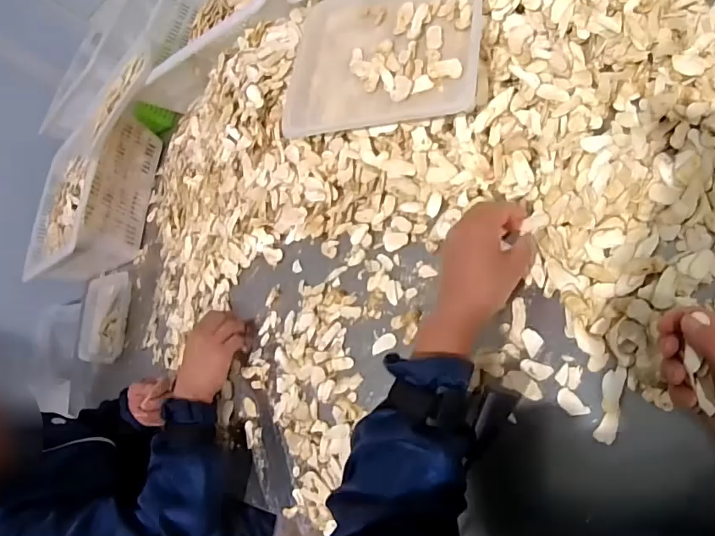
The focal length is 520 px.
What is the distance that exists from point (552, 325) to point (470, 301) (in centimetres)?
10.7

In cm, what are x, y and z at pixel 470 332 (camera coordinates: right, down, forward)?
(9.7, 5.6, 43.7)

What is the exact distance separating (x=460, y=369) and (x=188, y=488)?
0.429 m

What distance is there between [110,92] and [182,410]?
2.531 ft

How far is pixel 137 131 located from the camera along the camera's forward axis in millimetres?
1194

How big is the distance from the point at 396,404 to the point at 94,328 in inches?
43.53

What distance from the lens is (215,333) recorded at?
74.7 cm

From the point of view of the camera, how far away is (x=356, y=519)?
0.372 metres

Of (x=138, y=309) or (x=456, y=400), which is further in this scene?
(x=138, y=309)

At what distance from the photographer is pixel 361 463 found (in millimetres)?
411

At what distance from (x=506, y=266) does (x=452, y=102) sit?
0.198 m

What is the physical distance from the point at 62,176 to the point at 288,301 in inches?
43.15

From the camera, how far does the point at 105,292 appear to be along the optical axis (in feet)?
4.069

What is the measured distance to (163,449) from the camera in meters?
0.660

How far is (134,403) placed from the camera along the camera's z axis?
2.844ft

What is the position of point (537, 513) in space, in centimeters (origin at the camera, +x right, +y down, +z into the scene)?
(15.6, 23.3, 42.4)

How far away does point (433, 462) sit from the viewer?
15.52 inches

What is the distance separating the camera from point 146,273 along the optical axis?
44.10 inches

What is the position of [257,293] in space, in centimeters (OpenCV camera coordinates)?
(-15.9, 4.0, 80.7)
